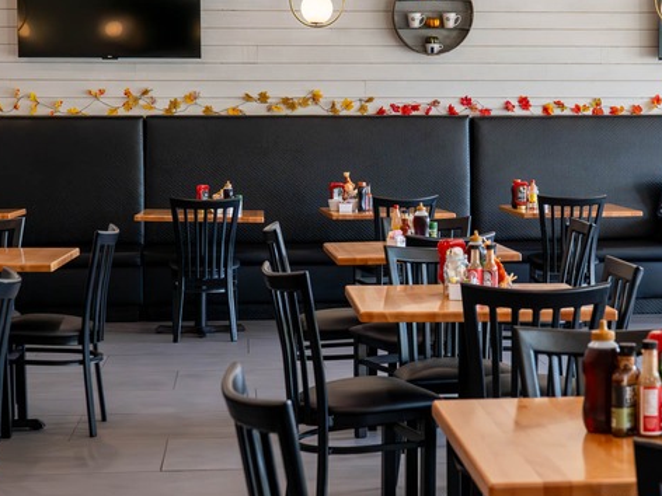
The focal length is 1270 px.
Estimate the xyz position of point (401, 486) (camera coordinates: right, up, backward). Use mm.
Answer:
(271, -915, -4858)

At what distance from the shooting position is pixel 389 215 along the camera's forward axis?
7.94m

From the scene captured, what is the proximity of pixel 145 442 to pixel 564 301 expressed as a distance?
253 centimetres

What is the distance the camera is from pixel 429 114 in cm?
973

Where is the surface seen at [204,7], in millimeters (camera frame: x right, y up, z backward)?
(-952, 1806, -9562)

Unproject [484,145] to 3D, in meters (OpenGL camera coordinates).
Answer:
(1.16, 0.78, -9.56)

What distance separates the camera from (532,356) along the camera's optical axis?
3.10 metres

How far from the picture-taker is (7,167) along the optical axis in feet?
30.8

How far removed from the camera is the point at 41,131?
937 centimetres

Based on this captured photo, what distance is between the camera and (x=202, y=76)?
959 cm

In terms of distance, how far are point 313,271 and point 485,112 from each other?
1.95 metres

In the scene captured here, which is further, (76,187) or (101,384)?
(76,187)

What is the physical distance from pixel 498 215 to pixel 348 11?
1917 millimetres

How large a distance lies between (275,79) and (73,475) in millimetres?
5122

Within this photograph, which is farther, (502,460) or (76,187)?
(76,187)

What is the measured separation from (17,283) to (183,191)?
5355 millimetres

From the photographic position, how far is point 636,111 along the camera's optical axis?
9.81 metres

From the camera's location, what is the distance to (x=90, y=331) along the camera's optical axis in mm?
5793

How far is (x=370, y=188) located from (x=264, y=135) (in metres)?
0.89

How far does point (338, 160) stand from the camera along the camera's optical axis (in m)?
9.50

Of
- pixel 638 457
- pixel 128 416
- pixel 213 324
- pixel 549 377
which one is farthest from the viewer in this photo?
pixel 213 324

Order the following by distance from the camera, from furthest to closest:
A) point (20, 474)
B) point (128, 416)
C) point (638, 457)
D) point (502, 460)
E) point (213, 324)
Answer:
point (213, 324), point (128, 416), point (20, 474), point (502, 460), point (638, 457)

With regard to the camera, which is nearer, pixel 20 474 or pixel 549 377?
pixel 549 377
